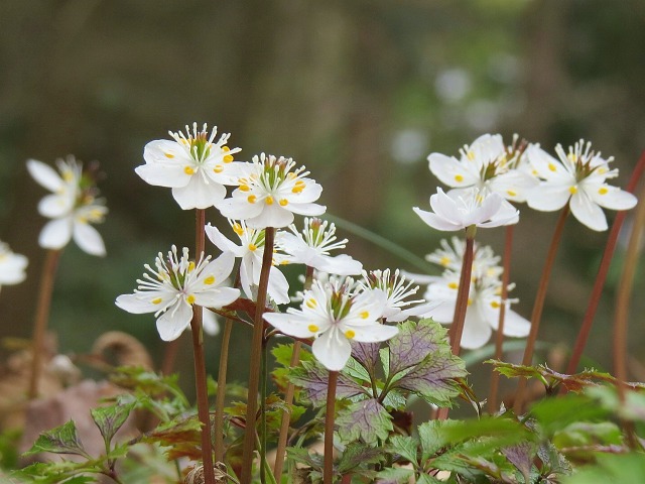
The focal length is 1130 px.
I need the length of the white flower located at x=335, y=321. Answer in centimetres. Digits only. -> 1.5
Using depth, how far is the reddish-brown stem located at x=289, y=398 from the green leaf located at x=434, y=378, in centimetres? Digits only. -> 2.2
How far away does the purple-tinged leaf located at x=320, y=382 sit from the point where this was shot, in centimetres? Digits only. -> 13.7
